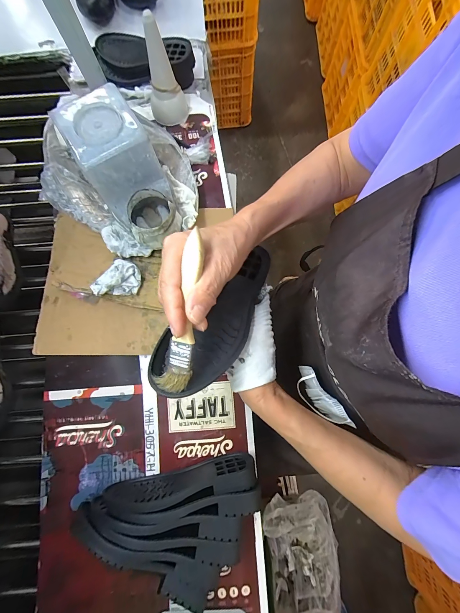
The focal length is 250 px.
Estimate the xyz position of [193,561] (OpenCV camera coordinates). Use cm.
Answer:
(-4.6, 31.8, 31.6)

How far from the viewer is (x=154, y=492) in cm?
34.6

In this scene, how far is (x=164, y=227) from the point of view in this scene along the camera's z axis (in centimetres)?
38.1

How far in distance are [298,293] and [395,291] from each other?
0.272 m

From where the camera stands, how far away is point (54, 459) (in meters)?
0.395

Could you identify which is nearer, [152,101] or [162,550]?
[162,550]

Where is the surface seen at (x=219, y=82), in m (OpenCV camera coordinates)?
(-0.048, -1.020, 1.154)

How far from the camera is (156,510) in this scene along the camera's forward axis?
310 mm

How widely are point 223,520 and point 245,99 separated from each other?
5.322ft

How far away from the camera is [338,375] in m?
0.230

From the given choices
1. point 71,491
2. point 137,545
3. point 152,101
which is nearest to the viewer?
point 137,545

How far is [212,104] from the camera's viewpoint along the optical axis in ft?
1.697

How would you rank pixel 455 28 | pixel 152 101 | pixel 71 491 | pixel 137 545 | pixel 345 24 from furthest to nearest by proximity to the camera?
pixel 345 24 > pixel 152 101 > pixel 71 491 > pixel 137 545 > pixel 455 28

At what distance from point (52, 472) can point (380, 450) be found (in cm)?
46.6

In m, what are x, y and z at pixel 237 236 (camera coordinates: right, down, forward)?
(0.007, -0.065, 0.237)

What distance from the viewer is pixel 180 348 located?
0.222 meters

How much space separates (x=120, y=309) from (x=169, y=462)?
0.829ft

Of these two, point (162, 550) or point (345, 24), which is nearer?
point (162, 550)

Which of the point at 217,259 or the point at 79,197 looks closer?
the point at 217,259

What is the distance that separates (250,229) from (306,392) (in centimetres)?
26.2

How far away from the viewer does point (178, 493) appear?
323 mm

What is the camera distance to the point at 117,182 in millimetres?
365

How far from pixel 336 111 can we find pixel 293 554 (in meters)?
1.906
